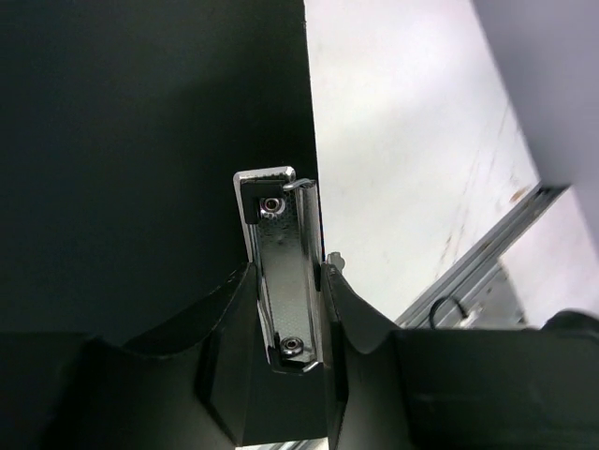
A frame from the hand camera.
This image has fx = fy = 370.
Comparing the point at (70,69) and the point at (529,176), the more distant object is the point at (529,176).
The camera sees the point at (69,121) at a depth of 115 millimeters.
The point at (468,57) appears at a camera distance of 469 millimeters.
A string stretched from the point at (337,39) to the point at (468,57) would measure 200 millimeters.
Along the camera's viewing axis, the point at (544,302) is 528 millimeters out.
